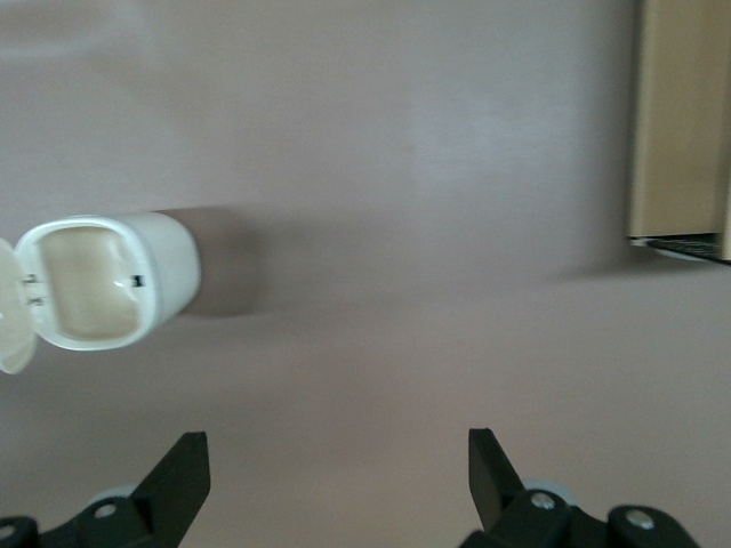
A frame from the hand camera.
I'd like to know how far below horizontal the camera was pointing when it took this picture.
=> 77°
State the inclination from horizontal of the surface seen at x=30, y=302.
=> 6°
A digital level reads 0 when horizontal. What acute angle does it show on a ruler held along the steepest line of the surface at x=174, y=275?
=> 87°
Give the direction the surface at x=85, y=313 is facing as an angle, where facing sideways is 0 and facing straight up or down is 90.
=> 74°
